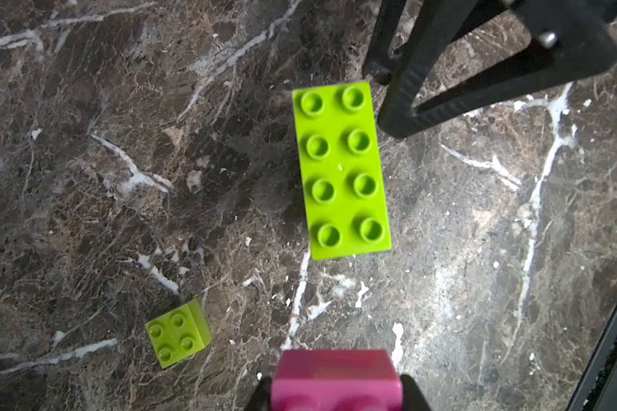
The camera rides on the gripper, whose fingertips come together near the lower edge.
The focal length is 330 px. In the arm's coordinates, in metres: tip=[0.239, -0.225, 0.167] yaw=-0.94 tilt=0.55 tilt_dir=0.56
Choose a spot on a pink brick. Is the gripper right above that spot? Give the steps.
Pink brick: pixel (335, 388)
Spot straight below the gripper: (329, 390)
Error right in the picture: about 0.001 m
Error up in the picture: about 0.008 m
Picture right, in the arm's axes = (cos(yaw), sin(yaw)) = (cos(-0.94), sin(-0.94)) = (0.590, -0.808)
Picture up, in the arm's axes = (-sin(yaw), cos(yaw)) = (0.808, 0.590)
Move = error right * picture right + error up * picture up = 0.001 * (0.590, -0.808) + 0.008 * (0.808, 0.590) = (0.007, 0.004) m
Goal = tip + move = (0.239, -0.225) + (0.007, 0.004) = (0.246, -0.221) m
Length of the move = sqrt(0.007^2 + 0.004^2) = 0.008 m
Lined up (within 0.02 m)? 0.008 < 0.02, so yes
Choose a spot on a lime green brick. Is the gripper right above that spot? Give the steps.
Lime green brick: pixel (335, 123)
Spot straight below the gripper: (329, 390)
Error right in the picture: about 0.004 m
Error up in the picture: about 0.084 m
Picture right, in the arm's axes = (cos(yaw), sin(yaw)) = (cos(-0.94), sin(-0.94)) = (0.590, -0.808)
Picture up, in the arm's axes = (-sin(yaw), cos(yaw)) = (0.808, 0.590)
Move = error right * picture right + error up * picture up = 0.004 * (0.590, -0.808) + 0.084 * (0.808, 0.590) = (0.070, 0.046) m
Goal = tip + move = (0.239, -0.225) + (0.070, 0.046) = (0.309, -0.179) m
Length of the move = sqrt(0.070^2 + 0.046^2) = 0.084 m
Lined up (within 0.02 m)? 0.084 >= 0.02, so no
